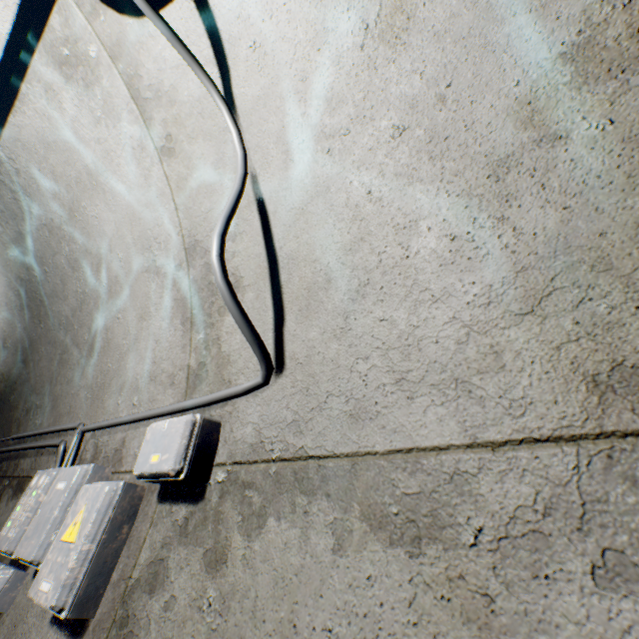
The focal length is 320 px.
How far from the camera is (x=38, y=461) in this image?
227cm

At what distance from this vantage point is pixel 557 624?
47 centimetres

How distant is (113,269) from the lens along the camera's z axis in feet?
6.96

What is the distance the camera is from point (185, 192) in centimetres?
165

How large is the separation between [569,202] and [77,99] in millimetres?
2482

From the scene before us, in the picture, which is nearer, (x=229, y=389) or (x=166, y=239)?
(x=229, y=389)

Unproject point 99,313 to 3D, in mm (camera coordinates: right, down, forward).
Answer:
(-1554, -46, 2256)

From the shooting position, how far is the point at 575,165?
72 cm

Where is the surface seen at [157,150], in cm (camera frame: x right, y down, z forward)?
(-87, -91, 171)

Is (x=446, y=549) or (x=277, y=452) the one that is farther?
(x=277, y=452)

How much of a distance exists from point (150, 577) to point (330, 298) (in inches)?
42.3

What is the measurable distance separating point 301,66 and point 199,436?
1.42 m

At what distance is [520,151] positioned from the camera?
31.4 inches

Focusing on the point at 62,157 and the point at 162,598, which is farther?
the point at 62,157

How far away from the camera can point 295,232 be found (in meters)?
1.23

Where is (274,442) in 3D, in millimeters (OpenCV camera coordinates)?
(-142, 387, 1002)

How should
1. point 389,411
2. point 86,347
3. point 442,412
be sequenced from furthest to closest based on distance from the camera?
point 86,347, point 389,411, point 442,412

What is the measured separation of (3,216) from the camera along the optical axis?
2.65 meters

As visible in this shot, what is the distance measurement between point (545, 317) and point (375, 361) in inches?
15.9

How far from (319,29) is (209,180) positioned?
0.76m

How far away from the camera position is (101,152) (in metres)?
1.93

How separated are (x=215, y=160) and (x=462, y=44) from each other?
42.7 inches

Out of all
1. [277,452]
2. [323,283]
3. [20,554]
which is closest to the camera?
[277,452]
